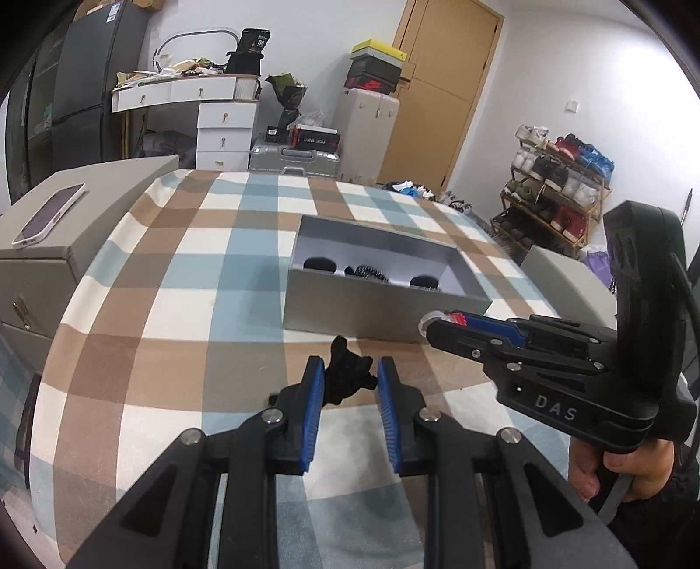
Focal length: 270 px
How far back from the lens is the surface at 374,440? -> 0.172 meters
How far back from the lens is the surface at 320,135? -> 1.197 meters
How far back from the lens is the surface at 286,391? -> 0.096 meters
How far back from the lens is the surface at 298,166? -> 1.260 meters
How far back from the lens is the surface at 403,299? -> 0.213 meters
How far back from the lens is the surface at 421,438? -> 0.072 meters
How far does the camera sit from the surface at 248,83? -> 1.077 meters
